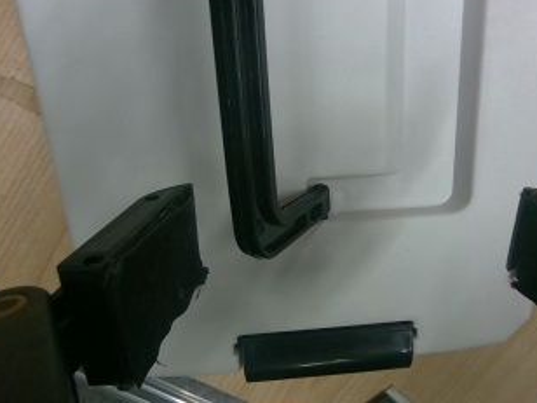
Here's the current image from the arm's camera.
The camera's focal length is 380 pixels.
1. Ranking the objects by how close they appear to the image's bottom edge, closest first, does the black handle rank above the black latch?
no
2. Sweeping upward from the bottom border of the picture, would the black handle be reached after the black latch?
yes
